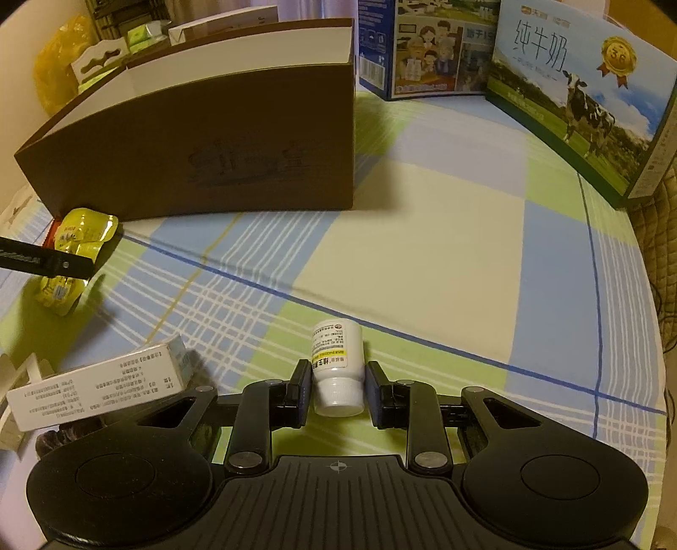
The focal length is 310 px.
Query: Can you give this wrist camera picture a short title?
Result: Gripper closing in on a small container
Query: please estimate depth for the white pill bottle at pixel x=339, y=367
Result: It's roughly 13.1 centimeters from the lens.
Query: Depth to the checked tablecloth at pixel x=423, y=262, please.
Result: Estimated at 21.4 centimeters.
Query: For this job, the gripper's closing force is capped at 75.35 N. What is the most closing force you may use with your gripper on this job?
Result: 75.35 N
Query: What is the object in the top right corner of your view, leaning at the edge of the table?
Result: It is a milk carton box with a picture of a cow in a green field.
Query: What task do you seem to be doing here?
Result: Grasping a small white bottle
